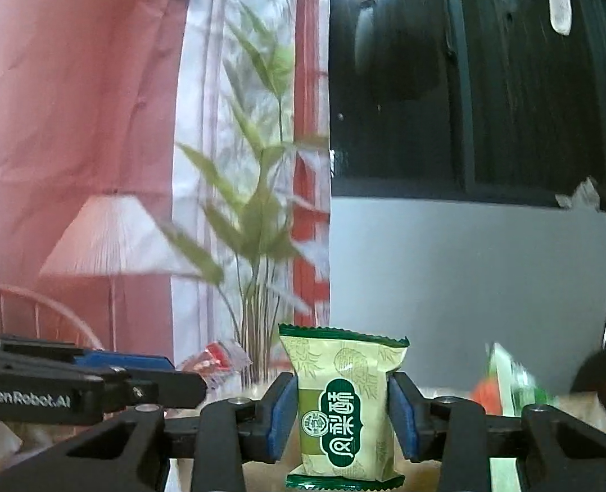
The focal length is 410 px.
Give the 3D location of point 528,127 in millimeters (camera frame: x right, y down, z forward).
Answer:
(872, -484, 1436)

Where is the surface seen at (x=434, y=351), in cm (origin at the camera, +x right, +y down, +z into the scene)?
(40.4, 32.5, 122.1)

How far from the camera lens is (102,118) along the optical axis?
56.9 centimetres

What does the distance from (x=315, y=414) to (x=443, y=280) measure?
3.897 ft

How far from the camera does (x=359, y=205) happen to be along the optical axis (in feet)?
3.96

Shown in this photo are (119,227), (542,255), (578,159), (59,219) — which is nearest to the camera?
(59,219)

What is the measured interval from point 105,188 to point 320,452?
572 mm

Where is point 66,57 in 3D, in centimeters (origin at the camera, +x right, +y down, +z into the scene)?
(-36.2, -29.1, 51.7)

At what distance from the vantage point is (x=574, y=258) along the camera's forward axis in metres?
1.28

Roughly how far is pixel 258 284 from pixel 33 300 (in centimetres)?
41.6

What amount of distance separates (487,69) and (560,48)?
1.448 ft

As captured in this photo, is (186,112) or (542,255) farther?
(542,255)

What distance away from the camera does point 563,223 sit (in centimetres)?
128.3

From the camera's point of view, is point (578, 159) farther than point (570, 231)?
Yes

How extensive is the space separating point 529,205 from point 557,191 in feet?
0.77

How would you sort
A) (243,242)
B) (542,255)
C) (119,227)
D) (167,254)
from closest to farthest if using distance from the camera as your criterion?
(119,227) → (167,254) → (243,242) → (542,255)

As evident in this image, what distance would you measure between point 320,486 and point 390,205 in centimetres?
115.4

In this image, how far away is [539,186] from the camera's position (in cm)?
140.7

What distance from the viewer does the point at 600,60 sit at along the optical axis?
138.7 cm

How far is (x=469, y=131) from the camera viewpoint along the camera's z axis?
1.38m

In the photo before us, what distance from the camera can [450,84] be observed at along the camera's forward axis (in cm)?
141.9

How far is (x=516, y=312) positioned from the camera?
1.25 metres

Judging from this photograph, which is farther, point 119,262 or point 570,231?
point 570,231
